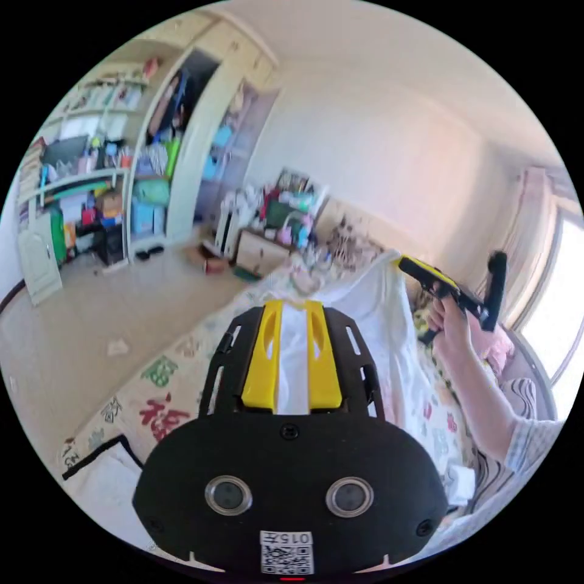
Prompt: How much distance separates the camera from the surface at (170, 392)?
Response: 0.34 m

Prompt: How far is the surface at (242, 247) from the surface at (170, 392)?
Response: 1.53 m

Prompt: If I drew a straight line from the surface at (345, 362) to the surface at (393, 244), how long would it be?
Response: 2.02 m

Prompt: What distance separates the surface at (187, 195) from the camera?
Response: 1.50 m

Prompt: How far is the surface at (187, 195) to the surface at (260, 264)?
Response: 1.22 m

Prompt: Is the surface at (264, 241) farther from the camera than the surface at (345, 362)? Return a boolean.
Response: true

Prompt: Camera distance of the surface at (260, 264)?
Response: 1.65 m

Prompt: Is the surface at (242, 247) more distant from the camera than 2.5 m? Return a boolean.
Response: false

